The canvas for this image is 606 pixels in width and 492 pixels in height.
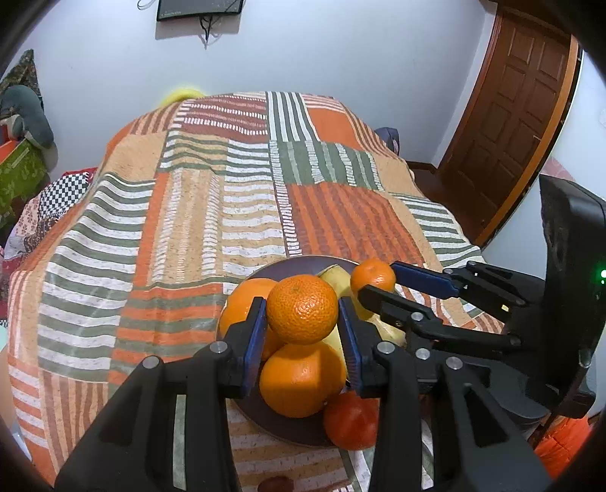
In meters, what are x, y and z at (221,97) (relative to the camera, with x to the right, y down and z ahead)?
(-0.196, -0.347, 0.448)

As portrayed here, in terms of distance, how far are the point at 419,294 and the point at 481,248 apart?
1.247 meters

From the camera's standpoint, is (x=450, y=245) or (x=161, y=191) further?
(x=450, y=245)

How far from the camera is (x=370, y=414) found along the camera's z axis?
0.376 feet

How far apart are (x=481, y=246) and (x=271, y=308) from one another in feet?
4.711

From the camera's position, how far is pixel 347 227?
0.312 m

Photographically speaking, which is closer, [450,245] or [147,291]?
[147,291]

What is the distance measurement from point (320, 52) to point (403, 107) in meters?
0.780

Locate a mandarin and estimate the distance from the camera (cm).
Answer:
(302, 310), 10.5 cm

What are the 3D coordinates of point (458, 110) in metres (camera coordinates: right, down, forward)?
(1.380, -1.195, 1.480)

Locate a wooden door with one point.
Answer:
(508, 113)

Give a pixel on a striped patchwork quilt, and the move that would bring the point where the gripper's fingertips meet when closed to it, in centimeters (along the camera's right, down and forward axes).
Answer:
[242,204], offset (-8.3, -9.0, 17.9)

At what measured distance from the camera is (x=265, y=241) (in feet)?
0.896

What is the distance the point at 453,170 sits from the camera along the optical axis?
175.1 centimetres

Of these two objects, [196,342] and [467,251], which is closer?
[196,342]

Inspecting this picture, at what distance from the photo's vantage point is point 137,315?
18.3cm

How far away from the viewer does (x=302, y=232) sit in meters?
0.295

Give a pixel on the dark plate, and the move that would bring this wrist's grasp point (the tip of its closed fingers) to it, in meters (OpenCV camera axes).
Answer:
(265, 418), offset (-0.029, 0.100, 0.010)

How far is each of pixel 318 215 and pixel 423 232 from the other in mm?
177

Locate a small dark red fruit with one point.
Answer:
(277, 483)

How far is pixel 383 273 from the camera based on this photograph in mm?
157

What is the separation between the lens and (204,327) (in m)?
0.189
